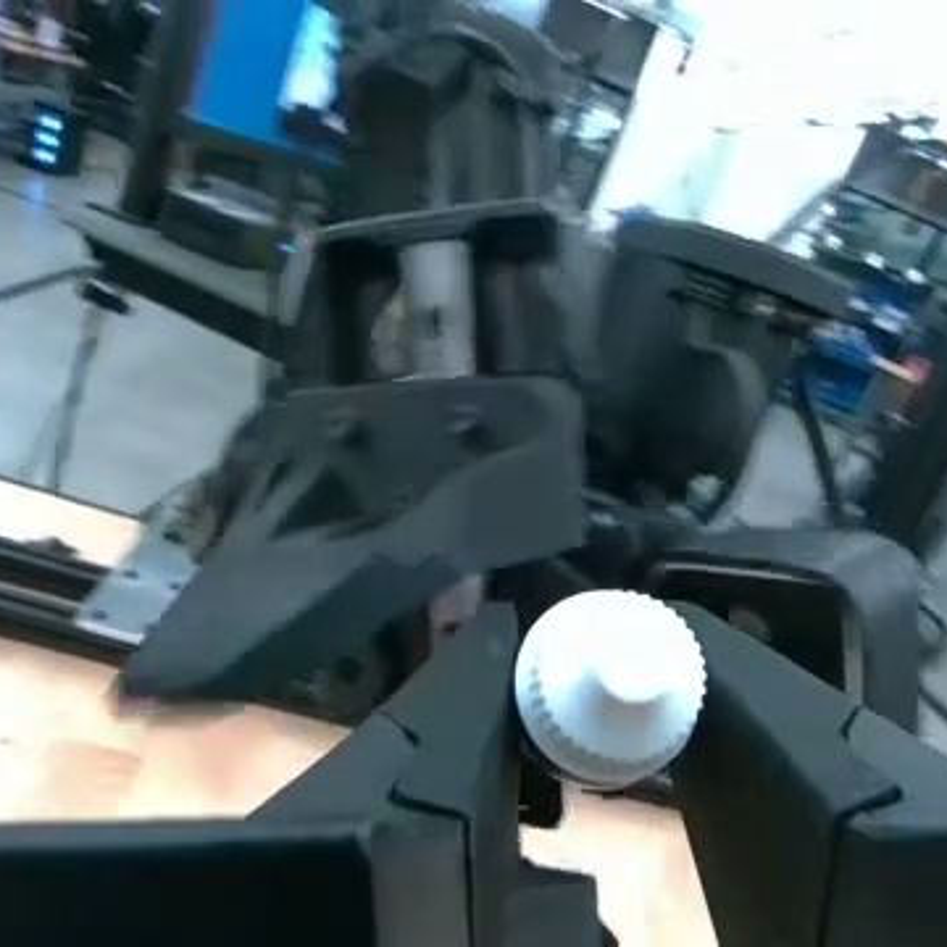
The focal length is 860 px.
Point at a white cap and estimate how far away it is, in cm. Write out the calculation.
Position in the image: (611, 674)
Edge pixels: (569, 601), (654, 773)
Apparent size = √((654 - 569)² + (773 - 601)²) = 192 px
Actual size ≈ 1.9 cm
Distance from the camera = focal length × actual size / apparent size = 860 × 1.9 / 192 = 8.5 cm
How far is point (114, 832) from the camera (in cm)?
3.5
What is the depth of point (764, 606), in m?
0.164
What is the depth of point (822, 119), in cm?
412.0
